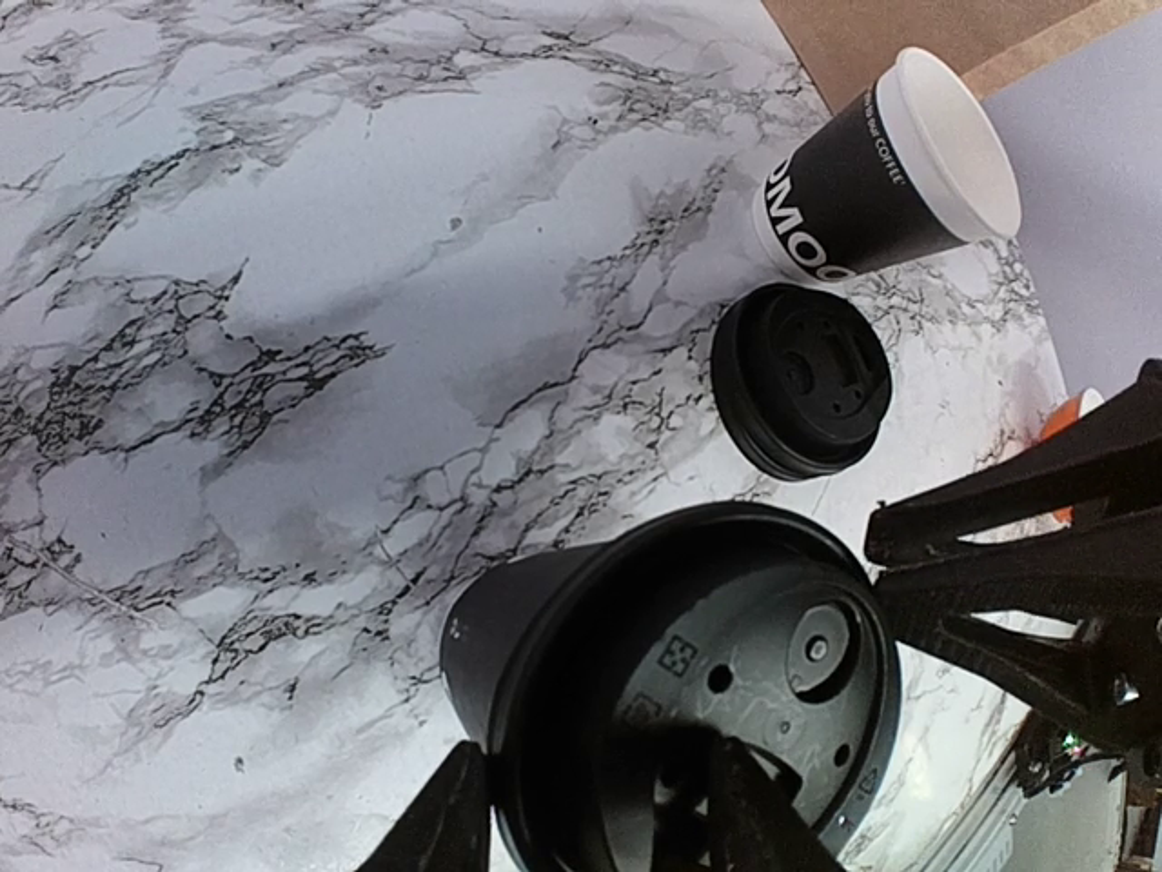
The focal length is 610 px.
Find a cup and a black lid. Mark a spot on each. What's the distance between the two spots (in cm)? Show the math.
Cup: at (905, 177), depth: about 19.8 cm
Black lid: at (801, 376), depth: about 24.4 cm
Difference in the image plane: about 8.1 cm
Depth difference = 24.4 - 19.8 = 4.6 cm
Total distance = sqrt(difference in the image plane^2 + depth difference^2) = sqrt(8.1^2 + 4.6^2) = 9.3 cm
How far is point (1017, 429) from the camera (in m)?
0.392
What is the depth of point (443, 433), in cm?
20.1
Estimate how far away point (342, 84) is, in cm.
19.7
